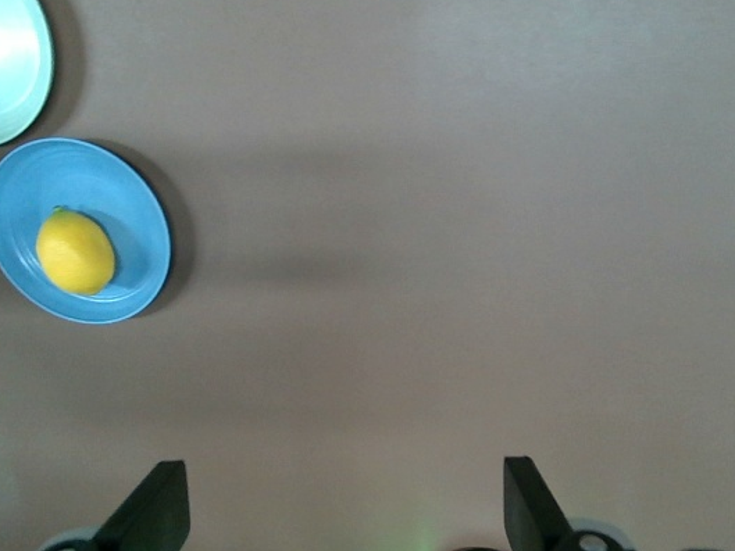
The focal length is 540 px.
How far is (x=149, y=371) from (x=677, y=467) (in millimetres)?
610

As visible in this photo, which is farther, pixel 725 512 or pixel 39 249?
pixel 725 512

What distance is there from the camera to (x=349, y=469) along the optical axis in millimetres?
643

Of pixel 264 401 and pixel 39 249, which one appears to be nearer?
pixel 39 249

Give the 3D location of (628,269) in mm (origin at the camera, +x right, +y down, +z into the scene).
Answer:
(257, -5, 520)

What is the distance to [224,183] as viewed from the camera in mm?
542

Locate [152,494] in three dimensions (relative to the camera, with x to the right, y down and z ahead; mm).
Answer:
(-52, 53, 130)

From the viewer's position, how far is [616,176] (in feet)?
1.61

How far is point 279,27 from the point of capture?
485 millimetres

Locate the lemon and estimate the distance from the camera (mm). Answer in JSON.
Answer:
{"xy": [75, 253], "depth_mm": 525}

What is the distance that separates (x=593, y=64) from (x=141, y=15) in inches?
16.26

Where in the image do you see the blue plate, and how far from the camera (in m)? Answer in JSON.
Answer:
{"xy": [136, 206], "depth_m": 0.549}

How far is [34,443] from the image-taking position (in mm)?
688

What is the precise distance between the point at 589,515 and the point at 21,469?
28.19 inches

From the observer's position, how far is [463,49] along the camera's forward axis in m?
0.47

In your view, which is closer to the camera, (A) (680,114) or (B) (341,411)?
(A) (680,114)

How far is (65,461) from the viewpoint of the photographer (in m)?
0.69

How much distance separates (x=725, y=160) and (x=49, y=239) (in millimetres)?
638

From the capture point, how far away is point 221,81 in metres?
0.51
